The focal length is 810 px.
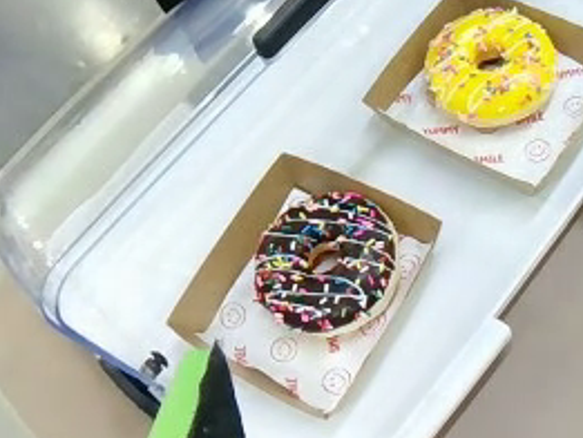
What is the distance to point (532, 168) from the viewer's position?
0.52 metres

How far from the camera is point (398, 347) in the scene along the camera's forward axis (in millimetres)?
495

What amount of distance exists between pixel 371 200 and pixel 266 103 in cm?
13.9

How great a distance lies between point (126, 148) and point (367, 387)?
0.21 meters

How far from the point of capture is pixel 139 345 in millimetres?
531

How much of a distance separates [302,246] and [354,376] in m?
0.09

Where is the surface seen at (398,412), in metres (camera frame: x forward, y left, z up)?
(0.477, -0.062, -0.117)

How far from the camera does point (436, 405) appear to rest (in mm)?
457

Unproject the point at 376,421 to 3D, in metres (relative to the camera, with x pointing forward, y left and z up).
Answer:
(0.479, -0.048, -0.123)

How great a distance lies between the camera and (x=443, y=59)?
551mm

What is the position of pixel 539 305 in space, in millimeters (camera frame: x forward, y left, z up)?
(488, -153, -56)

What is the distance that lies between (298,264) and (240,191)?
0.316ft

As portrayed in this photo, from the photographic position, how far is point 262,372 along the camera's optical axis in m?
0.50

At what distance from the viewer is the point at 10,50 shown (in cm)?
215.9

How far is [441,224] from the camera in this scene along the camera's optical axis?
504 mm

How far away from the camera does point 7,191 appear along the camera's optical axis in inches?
16.91
